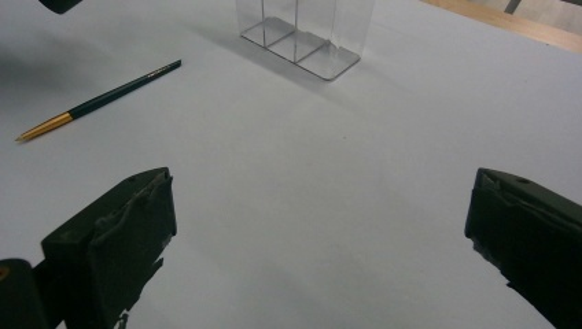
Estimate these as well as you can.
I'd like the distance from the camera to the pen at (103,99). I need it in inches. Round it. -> Depth: 10 in.
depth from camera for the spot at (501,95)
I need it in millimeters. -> Depth: 275 mm.
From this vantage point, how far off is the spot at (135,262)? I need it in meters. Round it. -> 0.07 m from the camera.
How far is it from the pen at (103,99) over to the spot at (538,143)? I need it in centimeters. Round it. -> I get 36 cm.
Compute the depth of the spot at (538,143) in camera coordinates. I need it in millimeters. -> I'd say 239 mm.
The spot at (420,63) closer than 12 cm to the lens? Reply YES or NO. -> NO
